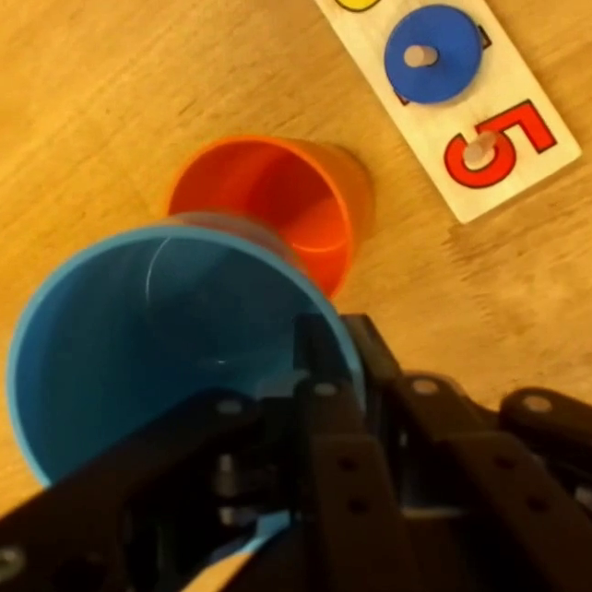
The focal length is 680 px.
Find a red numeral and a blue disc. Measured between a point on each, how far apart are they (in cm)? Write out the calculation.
Red numeral: at (520, 116), depth: about 27.3 cm
Blue disc: at (438, 26), depth: about 26.7 cm
Difference across the image: about 4.9 cm
Depth difference = 27.3 - 26.7 = 0.6 cm
Total distance = sqrt(difference across the image^2 + depth difference^2) = sqrt(4.9^2 + 0.6^2) = 4.9 cm
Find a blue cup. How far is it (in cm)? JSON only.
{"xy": [159, 316], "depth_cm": 21.8}
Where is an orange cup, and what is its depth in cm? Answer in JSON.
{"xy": [290, 183], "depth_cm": 31.5}
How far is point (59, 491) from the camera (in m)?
0.097
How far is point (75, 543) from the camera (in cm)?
8.8
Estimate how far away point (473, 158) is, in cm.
28.3
